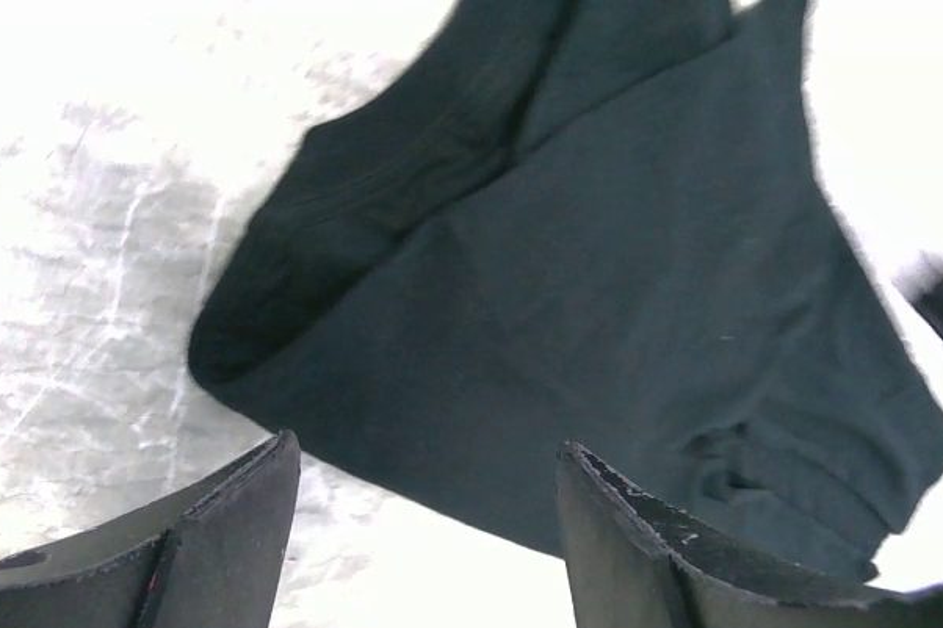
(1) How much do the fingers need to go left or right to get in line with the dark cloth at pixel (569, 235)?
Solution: Seen from the wrist camera, the dark cloth at pixel (569, 235) is offset from the fingertips by 0.052 meters right.
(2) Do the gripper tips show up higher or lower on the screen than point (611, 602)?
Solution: The gripper tips are higher in the photo.
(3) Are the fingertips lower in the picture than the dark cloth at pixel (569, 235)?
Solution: Yes.
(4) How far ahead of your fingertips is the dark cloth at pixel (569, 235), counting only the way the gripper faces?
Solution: Projected onto the approach axis, the distance from the fingertips to the dark cloth at pixel (569, 235) comes to 0.119 meters.
